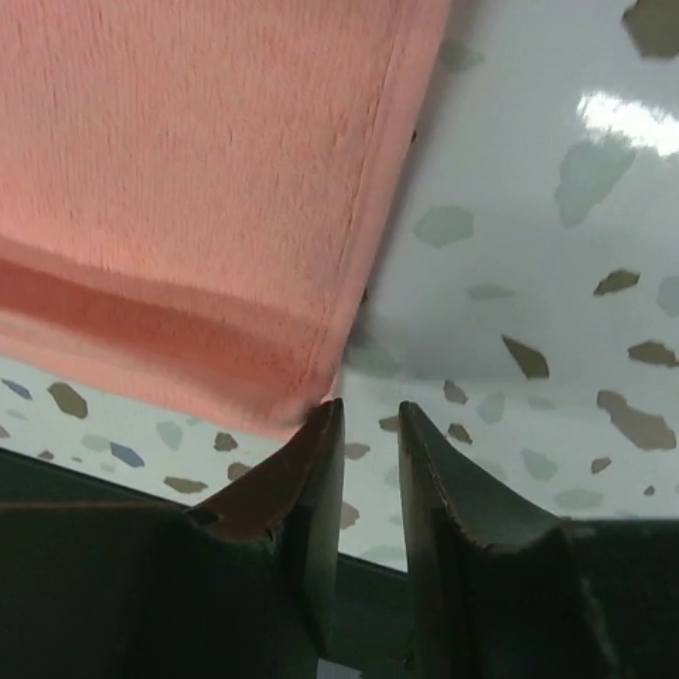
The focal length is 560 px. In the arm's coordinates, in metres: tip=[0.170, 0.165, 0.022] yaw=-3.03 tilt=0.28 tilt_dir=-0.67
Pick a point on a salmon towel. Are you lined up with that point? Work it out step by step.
Salmon towel: pixel (154, 180)
Spot straight below the gripper: (382, 371)
Error right in the picture ≈ -0.054 m
Error up in the picture ≈ 0.056 m
Picture right, in the arm's axes = (cos(yaw), sin(yaw)) = (cos(-3.03), sin(-3.03)) = (-0.994, -0.111)
Picture up, in the arm's axes = (-sin(yaw), cos(yaw)) = (0.111, -0.994)
Move = error right * picture right + error up * picture up = -0.054 * (-0.994, -0.111) + 0.056 * (0.111, -0.994) = (0.060, -0.050) m
Target = tip + move = (0.170, 0.165) + (0.060, -0.050) = (0.230, 0.115) m
Distance to move = sqrt(0.060^2 + (-0.050)^2) = 0.078 m
Lined up (within 0.02 m)? 0.078 >= 0.02, so no
